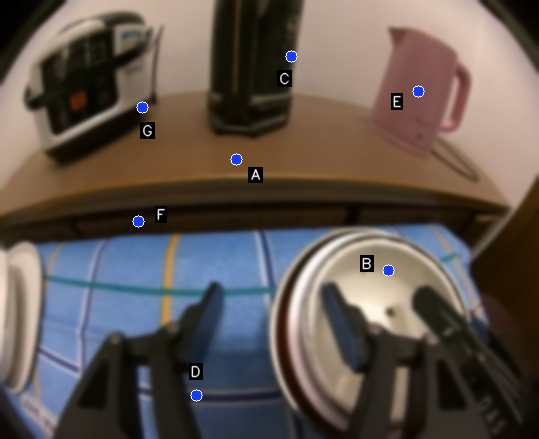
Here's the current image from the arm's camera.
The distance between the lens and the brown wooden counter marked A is 7.3 in.
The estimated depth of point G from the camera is 8.8 in.
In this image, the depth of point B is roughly 4.9 in.
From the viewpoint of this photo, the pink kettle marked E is 8.4 in away.
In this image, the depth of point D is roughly 3.8 in.
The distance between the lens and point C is 6.9 in.
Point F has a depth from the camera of 7.1 in.
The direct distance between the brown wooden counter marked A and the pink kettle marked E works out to 12.4 in.
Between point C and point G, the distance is 8.7 in.
